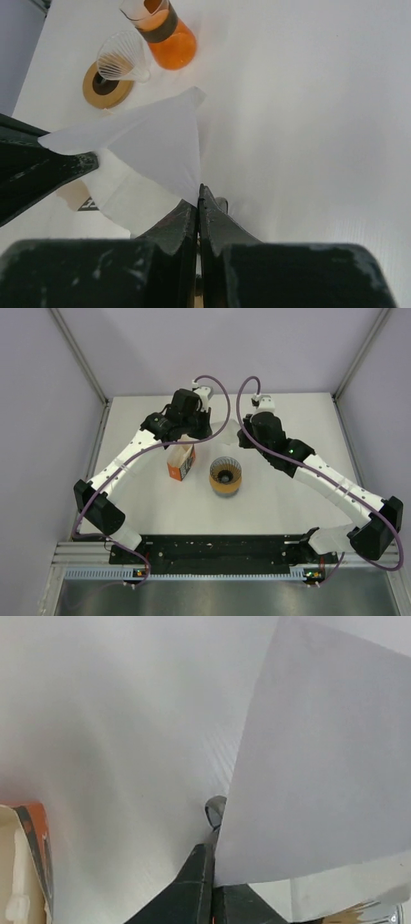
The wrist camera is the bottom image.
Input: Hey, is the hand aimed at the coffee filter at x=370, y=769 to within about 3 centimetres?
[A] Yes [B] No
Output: B
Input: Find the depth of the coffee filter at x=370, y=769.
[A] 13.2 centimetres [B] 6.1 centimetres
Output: A
